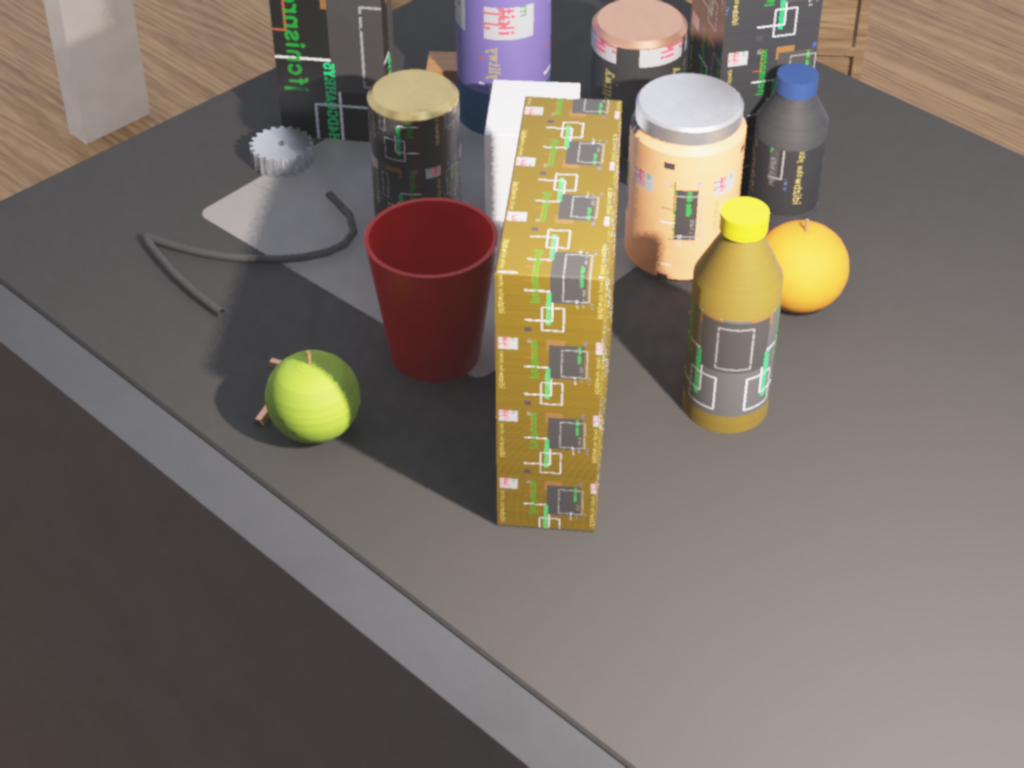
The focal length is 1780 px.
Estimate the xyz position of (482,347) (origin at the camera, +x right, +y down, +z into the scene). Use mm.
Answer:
(-21, -26, 1254)

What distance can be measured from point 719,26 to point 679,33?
0.071 meters

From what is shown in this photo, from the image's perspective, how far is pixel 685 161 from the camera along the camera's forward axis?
123.4cm

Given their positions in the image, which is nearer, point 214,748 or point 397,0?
point 214,748

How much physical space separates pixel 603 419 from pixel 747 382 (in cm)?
9.7

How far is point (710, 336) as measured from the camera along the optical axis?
3.738 feet

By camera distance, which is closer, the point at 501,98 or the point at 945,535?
the point at 945,535

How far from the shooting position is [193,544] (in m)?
0.637

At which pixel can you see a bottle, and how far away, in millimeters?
(733,322), 1124 millimeters

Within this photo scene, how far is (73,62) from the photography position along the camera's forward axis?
275.8cm

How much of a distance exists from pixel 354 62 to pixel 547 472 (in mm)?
460

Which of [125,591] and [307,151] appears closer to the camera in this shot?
[125,591]

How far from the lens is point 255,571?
60.8 centimetres

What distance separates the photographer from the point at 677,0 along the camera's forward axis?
162.1cm

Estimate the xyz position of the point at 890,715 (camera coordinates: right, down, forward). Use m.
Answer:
(0.214, 0.188, 1.011)

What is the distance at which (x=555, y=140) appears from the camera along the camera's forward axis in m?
1.089

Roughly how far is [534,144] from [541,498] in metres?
0.217

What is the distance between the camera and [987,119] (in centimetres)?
290.9
